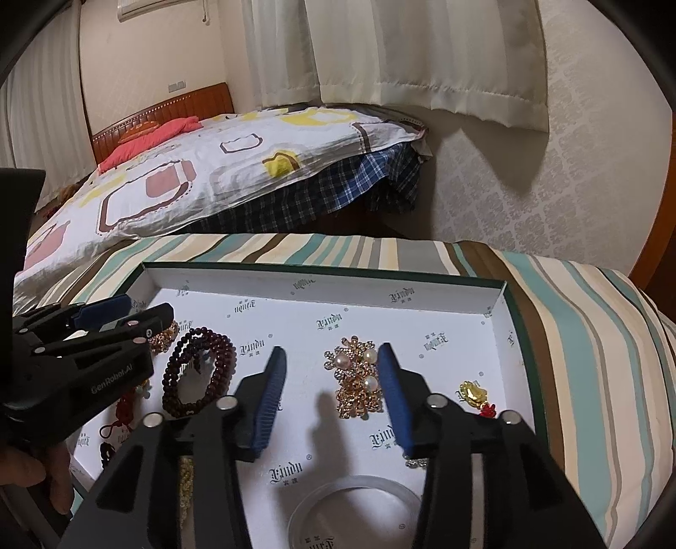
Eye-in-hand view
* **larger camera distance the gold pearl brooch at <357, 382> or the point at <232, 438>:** The gold pearl brooch at <357, 382>
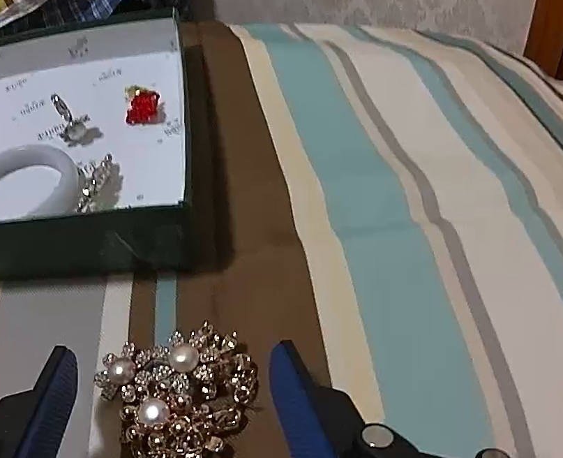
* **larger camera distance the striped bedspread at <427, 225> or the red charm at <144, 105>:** The red charm
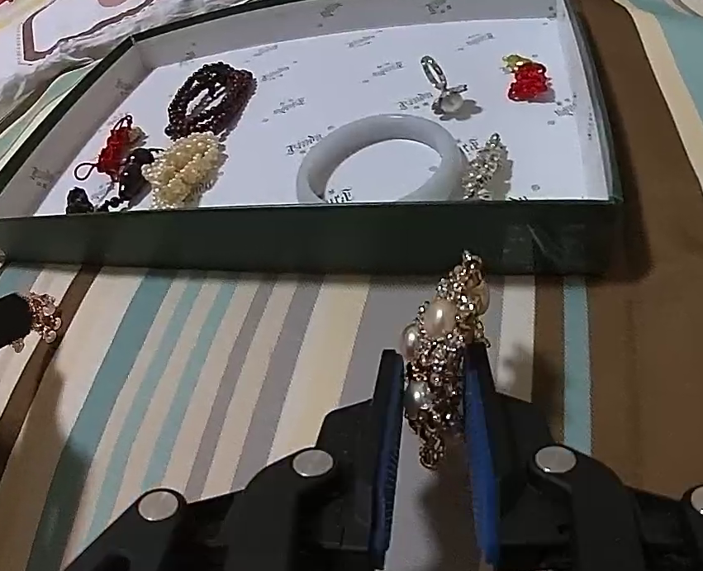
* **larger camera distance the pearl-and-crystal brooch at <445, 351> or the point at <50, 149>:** The point at <50, 149>
